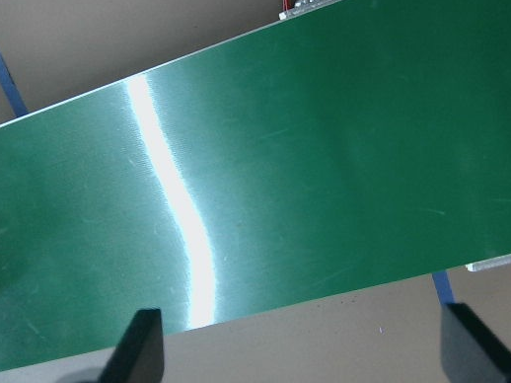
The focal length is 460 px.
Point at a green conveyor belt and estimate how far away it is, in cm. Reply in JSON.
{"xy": [382, 136], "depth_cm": 22.7}
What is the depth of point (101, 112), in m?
0.24
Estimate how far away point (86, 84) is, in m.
0.31
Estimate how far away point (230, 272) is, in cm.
25.7
